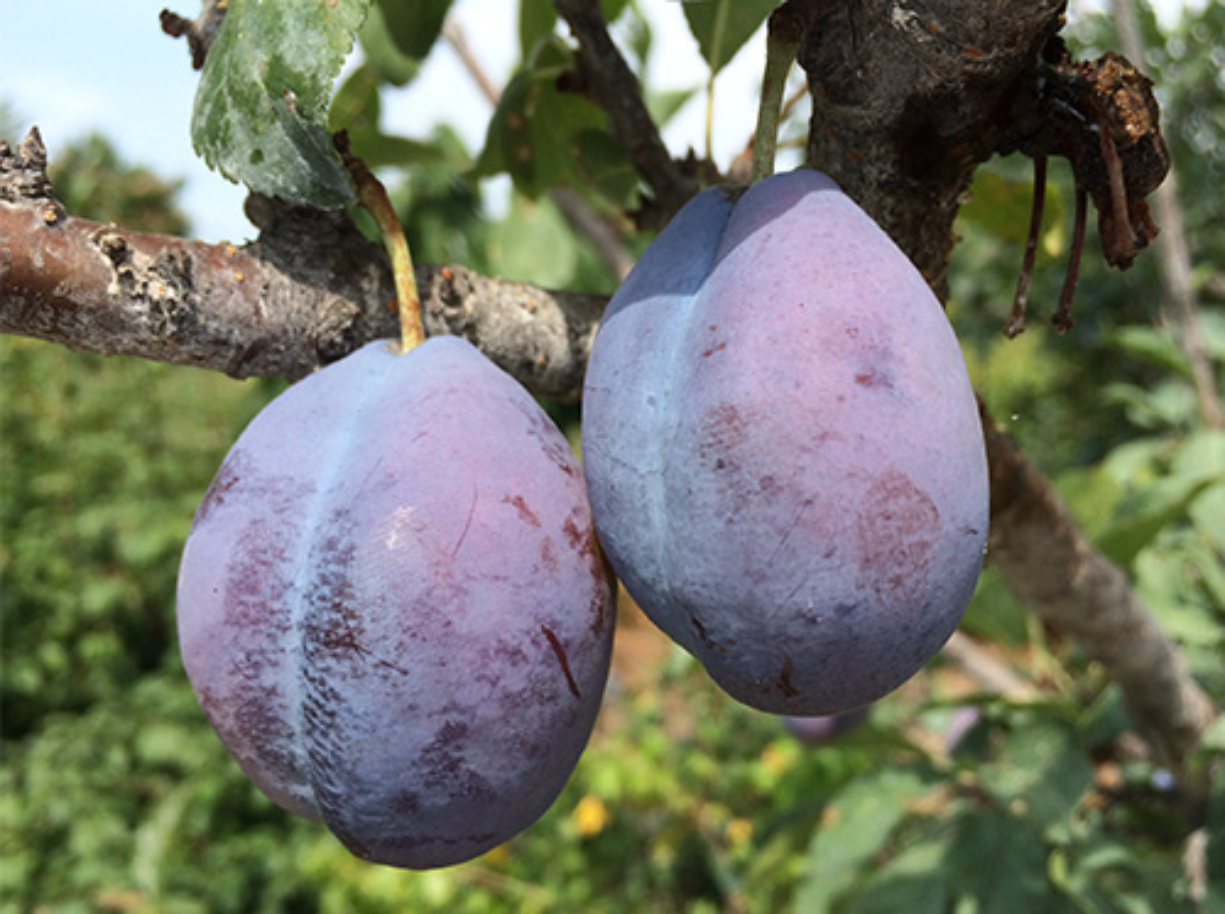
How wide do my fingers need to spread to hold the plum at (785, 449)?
Approx. 3.7 cm
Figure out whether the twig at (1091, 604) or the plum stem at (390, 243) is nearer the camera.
The plum stem
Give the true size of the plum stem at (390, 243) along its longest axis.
Approx. 2.4 cm
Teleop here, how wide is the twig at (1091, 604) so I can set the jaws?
Approx. 1.2 cm
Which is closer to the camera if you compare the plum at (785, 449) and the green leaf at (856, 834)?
The plum
